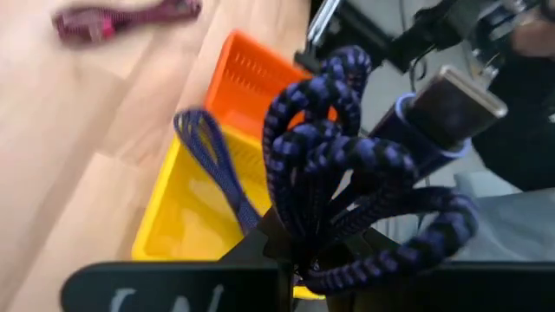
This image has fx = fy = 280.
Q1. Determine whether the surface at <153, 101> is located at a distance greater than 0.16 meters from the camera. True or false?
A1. true

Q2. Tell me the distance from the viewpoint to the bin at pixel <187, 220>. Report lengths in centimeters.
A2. 25.3 centimeters

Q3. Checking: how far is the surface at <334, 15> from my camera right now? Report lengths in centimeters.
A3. 55.2 centimeters

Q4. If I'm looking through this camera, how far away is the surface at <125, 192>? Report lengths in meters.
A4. 0.235 meters

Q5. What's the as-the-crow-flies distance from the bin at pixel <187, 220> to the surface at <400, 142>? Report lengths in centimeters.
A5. 22.5 centimeters

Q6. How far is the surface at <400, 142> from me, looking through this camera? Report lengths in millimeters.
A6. 67 millimeters

